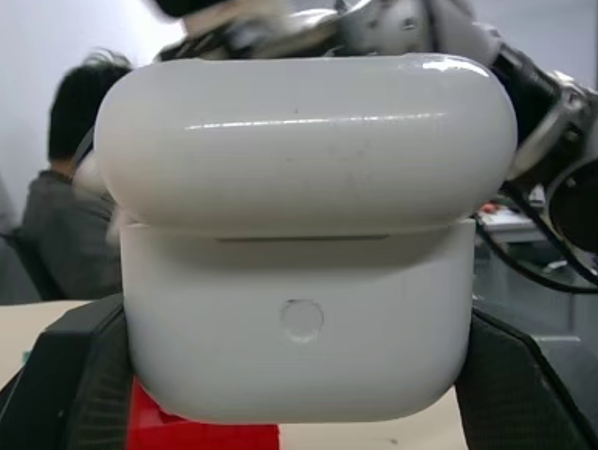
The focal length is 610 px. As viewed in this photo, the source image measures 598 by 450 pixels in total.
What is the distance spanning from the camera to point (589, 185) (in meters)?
0.333

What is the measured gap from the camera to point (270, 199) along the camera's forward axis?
76mm

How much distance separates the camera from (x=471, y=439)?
92 mm

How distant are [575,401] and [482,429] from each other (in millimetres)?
24

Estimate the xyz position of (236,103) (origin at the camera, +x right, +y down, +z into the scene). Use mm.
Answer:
(-8, -15, 76)

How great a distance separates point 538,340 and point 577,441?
0.017m

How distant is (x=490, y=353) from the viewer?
8.6cm

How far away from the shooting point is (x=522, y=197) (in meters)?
0.357

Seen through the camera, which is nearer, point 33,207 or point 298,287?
point 298,287

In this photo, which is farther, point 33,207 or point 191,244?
point 33,207

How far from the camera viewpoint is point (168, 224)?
80 mm

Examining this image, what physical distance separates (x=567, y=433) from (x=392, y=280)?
0.095 ft

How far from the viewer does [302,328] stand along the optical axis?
0.085m

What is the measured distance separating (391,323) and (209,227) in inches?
1.11

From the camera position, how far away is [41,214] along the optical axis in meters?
0.931

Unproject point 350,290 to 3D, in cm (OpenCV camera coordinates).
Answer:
(0.7, 0.9, 8.4)

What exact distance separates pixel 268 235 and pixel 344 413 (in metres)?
0.029

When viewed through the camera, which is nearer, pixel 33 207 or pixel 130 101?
pixel 130 101

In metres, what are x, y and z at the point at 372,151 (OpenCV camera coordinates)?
(0.009, -0.009, 0.075)

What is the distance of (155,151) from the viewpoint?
0.075 m

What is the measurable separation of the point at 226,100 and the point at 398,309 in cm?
3.6
